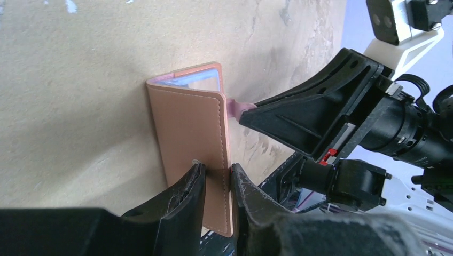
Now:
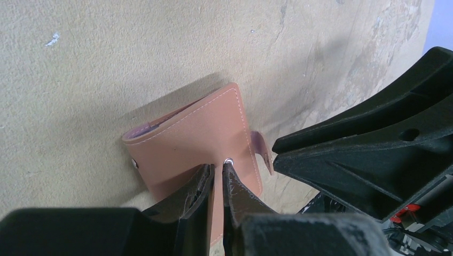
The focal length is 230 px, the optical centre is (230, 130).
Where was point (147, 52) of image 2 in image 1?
[177, 24]
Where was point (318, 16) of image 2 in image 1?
[273, 30]
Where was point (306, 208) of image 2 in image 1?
[263, 183]
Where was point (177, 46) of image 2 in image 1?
[194, 25]
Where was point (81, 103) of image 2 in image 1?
[137, 46]
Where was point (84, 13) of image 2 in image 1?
out of view
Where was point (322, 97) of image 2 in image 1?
[275, 91]
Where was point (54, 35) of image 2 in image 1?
out of view
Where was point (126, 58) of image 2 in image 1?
[166, 24]
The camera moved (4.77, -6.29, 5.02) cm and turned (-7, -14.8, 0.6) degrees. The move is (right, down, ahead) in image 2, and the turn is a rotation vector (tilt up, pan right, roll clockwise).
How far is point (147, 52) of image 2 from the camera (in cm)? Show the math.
In image 1: (177, 24)
Lens distortion: small
Corrected for the turn = (177, 24) rotated by (7, 14.8, -0.6) degrees = (235, -9)
Disparity in x = 235 − 147 = 88 px
Pixels from centre = 235 − 230 = 5 px
Depth = (focal length × move right − pixels from centre × move ahead) / disparity = (230 × 4.77 − 5 × 5.02) / 88 = (1097.1 − 25.1) / 88 = 1072 / 88 = 12.2 cm
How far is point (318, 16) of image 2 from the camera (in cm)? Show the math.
In image 1: (273, 30)
Lens distortion: small
Corrected for the turn = (273, 30) rotated by (7, 14.8, -0.6) degrees = (343, -18)
Disparity in y = -18 − 16 = -34 px
Pixels from centre = -18 − 130 = -148 px
Depth = (focal length × move down − pixels from centre × move ahead) / disparity = (230 × (-6.29) − (-148) × 5.02) / (-34) = (-1446.7 − (-742.96)) / (-34) = -703.74 / (-34) = 20.7 cm
